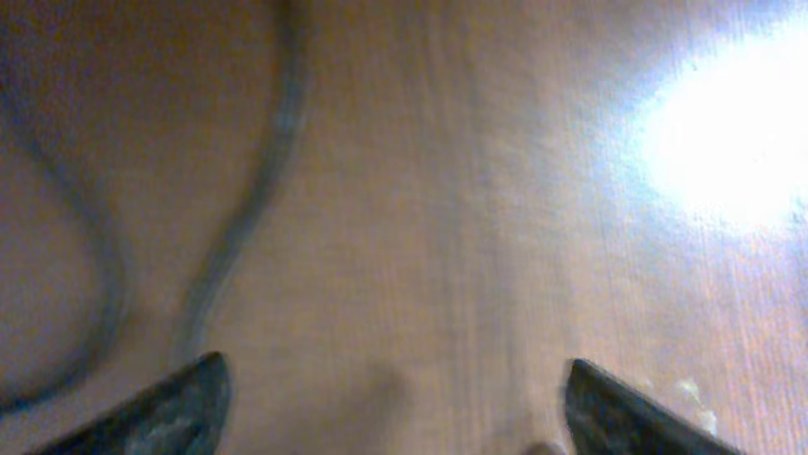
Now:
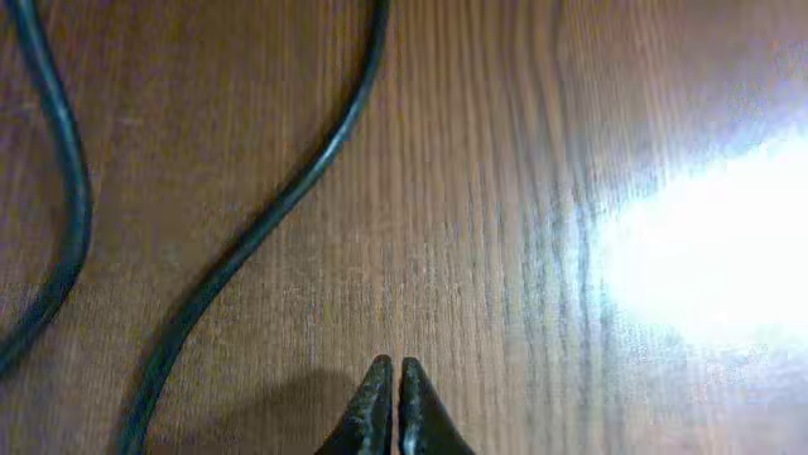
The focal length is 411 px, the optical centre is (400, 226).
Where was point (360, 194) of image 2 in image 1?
[297, 199]
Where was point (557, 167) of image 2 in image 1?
[451, 155]
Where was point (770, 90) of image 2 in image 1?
[647, 51]
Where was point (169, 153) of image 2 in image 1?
[156, 187]
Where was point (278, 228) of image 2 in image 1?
[242, 234]
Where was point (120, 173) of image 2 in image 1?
[126, 208]
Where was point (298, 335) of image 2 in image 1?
[269, 309]
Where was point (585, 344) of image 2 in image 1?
[476, 294]
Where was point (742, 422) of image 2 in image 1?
[600, 339]
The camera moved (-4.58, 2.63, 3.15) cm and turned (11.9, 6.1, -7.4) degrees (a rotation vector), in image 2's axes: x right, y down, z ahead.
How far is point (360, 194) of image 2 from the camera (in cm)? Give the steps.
Same point in image 1: (297, 199)
Lens distortion: small
Without the rotation = (297, 199) rotated by (-11.9, -6.1, 7.4) degrees = (247, 269)
Parallax in x = 247 − 360 = -113 px
Pixels from centre = 247 − 400 = -153 px
Depth = (focal length × move right − pixels from centre × move ahead) ÷ parallax = (411 × (-4.58) − (-153) × 3.15) ÷ (-113) = (-1882.38 − (-481.95)) ÷ (-113) = -1400.43 ÷ (-113) = 12.4 cm
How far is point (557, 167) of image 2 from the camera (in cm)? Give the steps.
Same point in image 1: (451, 155)
Lens distortion: small
Without the rotation = (451, 155) rotated by (-11.9, -6.1, 7.4) degrees = (410, 245)
Parallax in x = 410 − 557 = -147 px
Pixels from centre = 410 − 400 = 10 px
Depth = (focal length × move right − pixels from centre × move ahead) ÷ parallax = (411 × (-4.58) − 10 × 3.15) ÷ (-147) = (-1882.38 − 31.5) ÷ (-147) = -1913.88 ÷ (-147) = 13.0 cm
